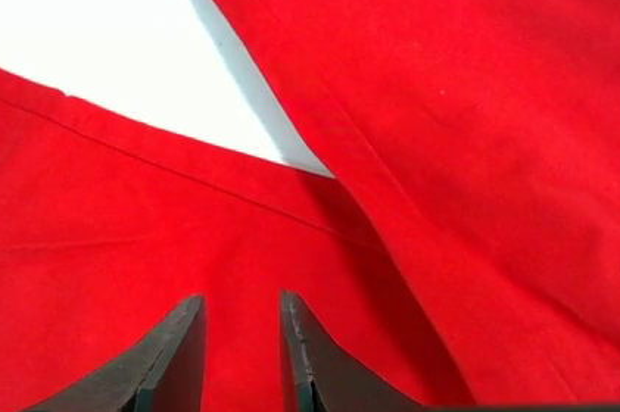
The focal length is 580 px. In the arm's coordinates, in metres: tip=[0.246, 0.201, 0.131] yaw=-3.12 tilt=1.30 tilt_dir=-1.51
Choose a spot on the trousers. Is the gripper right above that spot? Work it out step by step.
Trousers: at (451, 52)
Spot straight below the gripper: (287, 379)
Gap right in the image: about 0.086 m
Gap up in the image: about 0.149 m
Image right, in the arm's axes = (cos(yaw), sin(yaw)) = (cos(-3.12), sin(-3.12)) = (-1.000, -0.022)
Image up, in the arm's axes = (-sin(yaw), cos(yaw)) = (0.022, -1.000)
Move = gap right * image right + gap up * image up = 0.086 * (-1.000, -0.022) + 0.149 * (0.022, -1.000) = (-0.083, -0.151) m
Goal = tip + move = (0.246, 0.201) + (-0.083, -0.151) = (0.163, 0.050) m
Distance to move = sqrt((-0.083)^2 + (-0.151)^2) = 0.172 m
Lined up (within 0.02 m)? 0.172 >= 0.02, so no
